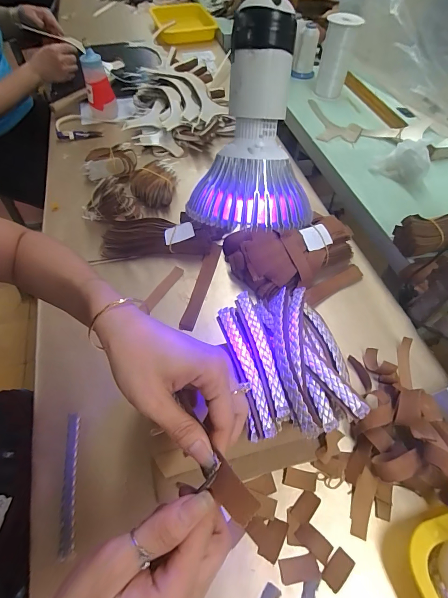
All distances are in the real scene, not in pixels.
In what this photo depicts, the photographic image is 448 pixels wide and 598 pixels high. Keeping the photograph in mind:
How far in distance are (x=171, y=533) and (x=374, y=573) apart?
258mm

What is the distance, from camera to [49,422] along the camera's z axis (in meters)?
0.396

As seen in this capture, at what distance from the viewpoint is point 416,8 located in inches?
28.00

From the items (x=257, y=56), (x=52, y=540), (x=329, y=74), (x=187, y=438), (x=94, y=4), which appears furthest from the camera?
(x=94, y=4)

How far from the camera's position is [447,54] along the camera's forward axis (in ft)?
2.168

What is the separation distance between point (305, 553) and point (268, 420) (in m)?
0.155

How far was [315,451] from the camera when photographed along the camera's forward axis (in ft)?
1.211

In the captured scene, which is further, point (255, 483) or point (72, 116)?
point (72, 116)

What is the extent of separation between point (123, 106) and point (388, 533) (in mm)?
972

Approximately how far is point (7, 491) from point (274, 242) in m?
0.441

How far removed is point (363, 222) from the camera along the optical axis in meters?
0.574

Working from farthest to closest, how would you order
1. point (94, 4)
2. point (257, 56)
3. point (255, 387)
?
point (94, 4) → point (255, 387) → point (257, 56)

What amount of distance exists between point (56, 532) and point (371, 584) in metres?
0.318

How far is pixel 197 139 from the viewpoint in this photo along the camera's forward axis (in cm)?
69.2

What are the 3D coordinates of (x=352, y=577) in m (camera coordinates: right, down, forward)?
(0.125, 0.271, 0.316)

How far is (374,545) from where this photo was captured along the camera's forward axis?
332 millimetres

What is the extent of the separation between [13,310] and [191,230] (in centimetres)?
110.6

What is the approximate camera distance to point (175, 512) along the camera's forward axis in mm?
196

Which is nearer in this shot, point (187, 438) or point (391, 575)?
point (187, 438)

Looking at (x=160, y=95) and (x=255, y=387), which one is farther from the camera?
(x=160, y=95)

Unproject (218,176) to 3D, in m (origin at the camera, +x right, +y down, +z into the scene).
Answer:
(-0.003, -0.080, 0.213)

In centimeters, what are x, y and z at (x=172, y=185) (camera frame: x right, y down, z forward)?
(-10.0, -22.0, 62.8)

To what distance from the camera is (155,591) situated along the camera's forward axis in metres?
0.177
